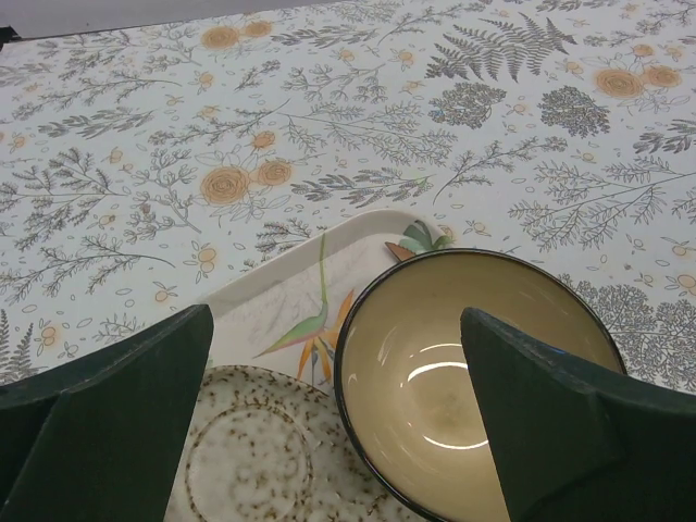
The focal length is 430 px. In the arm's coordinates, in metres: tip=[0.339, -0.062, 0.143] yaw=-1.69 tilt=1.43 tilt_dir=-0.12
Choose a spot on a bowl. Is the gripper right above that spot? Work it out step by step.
Bowl: at (405, 392)
Spot straight below the gripper: (340, 364)
Error right in the image ≈ 0.034 m
Error up in the image ≈ 0.000 m
Image right, in the arm's axes = (cos(yaw), sin(yaw)) = (cos(-1.69), sin(-1.69)) = (-0.119, -0.993)
Image up, in the arm's axes = (-sin(yaw), cos(yaw)) = (0.993, -0.119)
Move = error right · image right + error up · image up = 0.034 · (-0.119, -0.993) + 0.000 · (0.993, -0.119) = (-0.004, -0.034) m
Target = tip + move = (0.339, -0.062) + (-0.004, -0.034) = (0.335, -0.096) m
Distance to move = √((-0.004)² + (-0.034)²) = 0.034 m
Lined up (within 0.02 m)? 0.034 ≥ 0.02, so no
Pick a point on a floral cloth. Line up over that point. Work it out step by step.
Floral cloth: at (175, 152)
Spot straight below the gripper: (340, 364)
Error right in the image ≈ -0.144 m
Error up in the image ≈ 0.209 m
Image right, in the arm's axes = (cos(yaw), sin(yaw)) = (cos(-1.69), sin(-1.69)) = (-0.119, -0.993)
Image up, in the arm's axes = (-sin(yaw), cos(yaw)) = (0.993, -0.119)
Move = error right · image right + error up · image up = -0.144 · (-0.119, -0.993) + 0.209 · (0.993, -0.119) = (0.225, 0.118) m
Target = tip + move = (0.339, -0.062) + (0.225, 0.118) = (0.564, 0.056) m
Distance to move = √(0.225² + 0.118²) = 0.254 m
Already lined up (within 0.02 m)? 0.254 ≥ 0.02, so no
